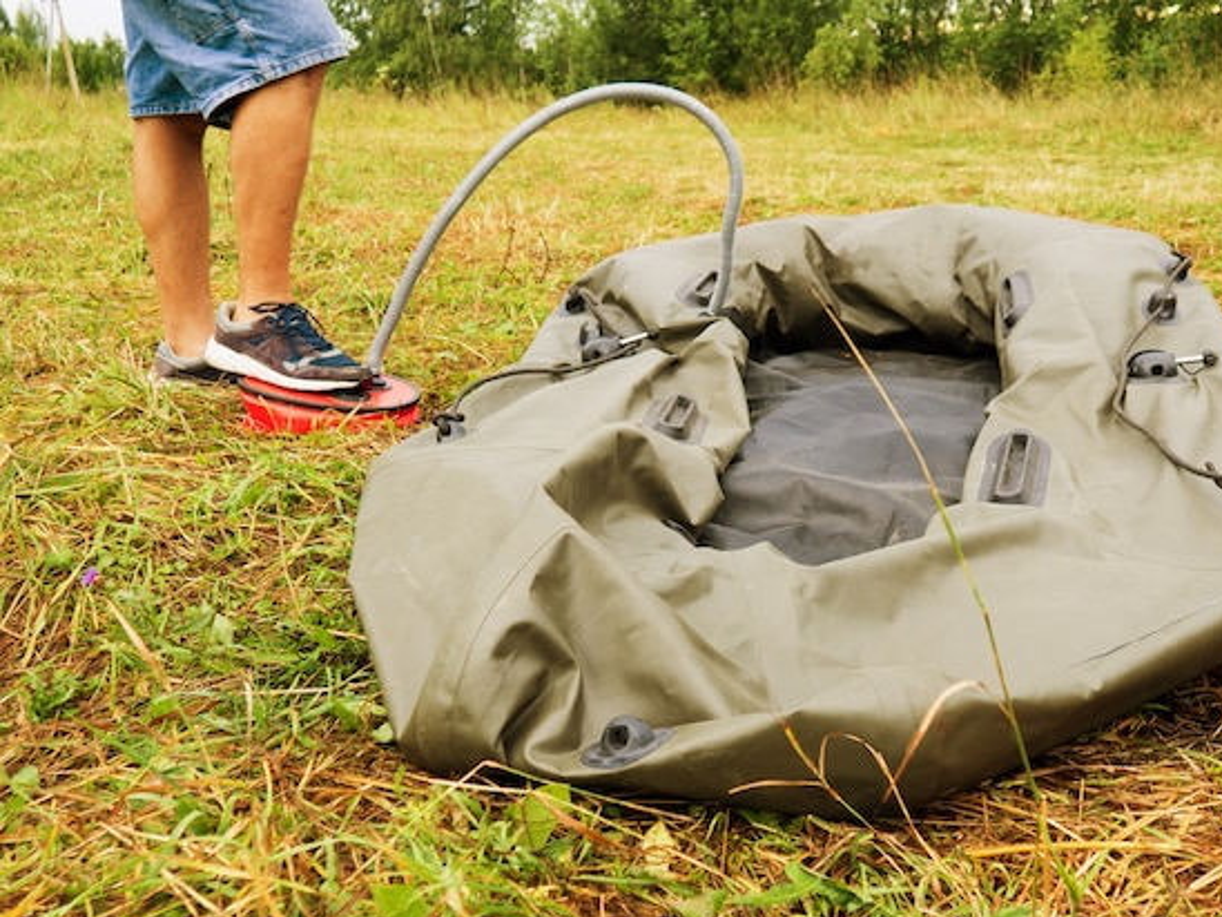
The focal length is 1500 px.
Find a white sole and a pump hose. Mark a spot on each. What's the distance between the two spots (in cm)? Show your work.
White sole: pixel (268, 373), depth ≈ 258.2 cm
Pump hose: pixel (534, 128), depth ≈ 240.8 cm
Offset in the image plane ≈ 60.6 cm
Depth offset = 258.2 − 240.8 = 17.4 cm
Distance = √(offset in the image plane² + depth offset²) = √(60.6² + 17.4²) = 63.0 cm
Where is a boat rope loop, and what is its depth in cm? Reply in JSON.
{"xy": [1207, 469], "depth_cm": 198.6}
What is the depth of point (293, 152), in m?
2.555
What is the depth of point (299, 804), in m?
1.714
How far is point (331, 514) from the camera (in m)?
2.298
